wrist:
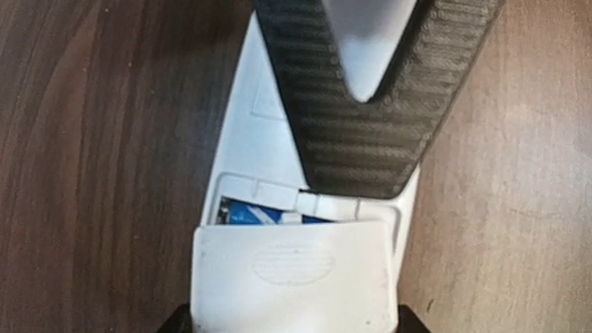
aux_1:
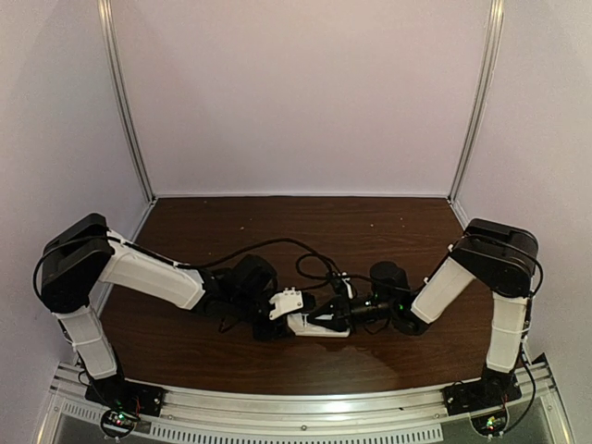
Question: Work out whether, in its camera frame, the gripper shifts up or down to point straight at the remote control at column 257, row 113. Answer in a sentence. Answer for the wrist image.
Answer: Aiming the end effector at the remote control at column 257, row 113 requires, in the camera image, a move up.

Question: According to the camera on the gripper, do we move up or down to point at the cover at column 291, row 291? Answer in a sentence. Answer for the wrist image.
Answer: In the camera picture, the vertical way to aim at the cover at column 291, row 291 is up.

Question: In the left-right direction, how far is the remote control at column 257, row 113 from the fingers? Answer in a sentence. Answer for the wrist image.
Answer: Relative to the jaws, the side-to-side position of the remote control at column 257, row 113 is 0.4 inches to the left.

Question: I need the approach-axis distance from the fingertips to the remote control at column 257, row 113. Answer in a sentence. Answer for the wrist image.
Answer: The forward distance from the fingertips along the tool axis to the remote control at column 257, row 113 is 1.2 inches.

